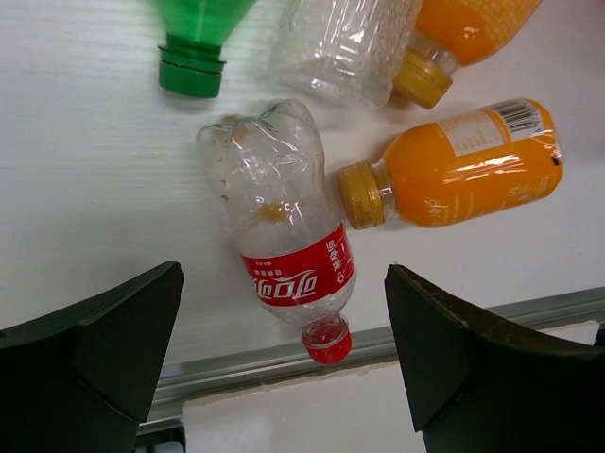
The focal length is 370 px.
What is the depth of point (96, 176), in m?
0.20
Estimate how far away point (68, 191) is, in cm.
19.4
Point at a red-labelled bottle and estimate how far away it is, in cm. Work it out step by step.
Pixel: (284, 236)
Endpoints: (241, 256), (342, 216)
Apparent size = √((342 - 241)² + (256 - 216)²) = 109 px
Real size ≈ 5.7 cm
Depth = focal length × real size / apparent size = 370 × 5.7 / 109 = 19.3 cm
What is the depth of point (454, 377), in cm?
8.5
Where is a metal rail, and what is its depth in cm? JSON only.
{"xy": [246, 363], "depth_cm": 26.4}
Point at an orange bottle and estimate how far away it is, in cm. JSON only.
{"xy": [464, 165], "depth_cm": 19.6}
